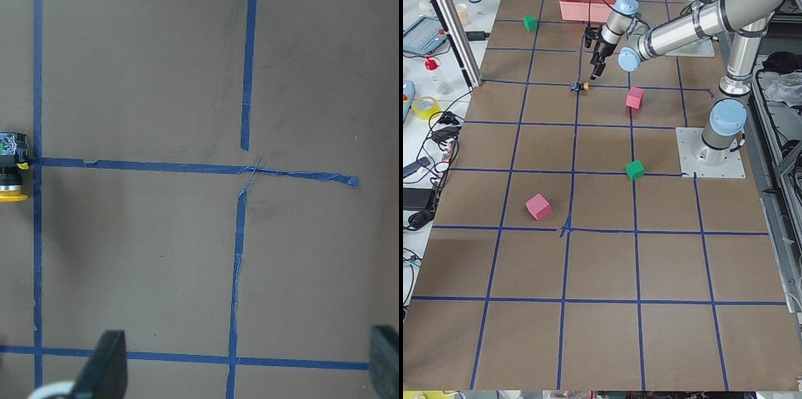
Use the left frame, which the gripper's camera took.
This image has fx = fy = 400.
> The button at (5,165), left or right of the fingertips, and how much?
left 24.6 cm
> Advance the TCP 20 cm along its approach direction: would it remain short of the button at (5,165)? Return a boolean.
true
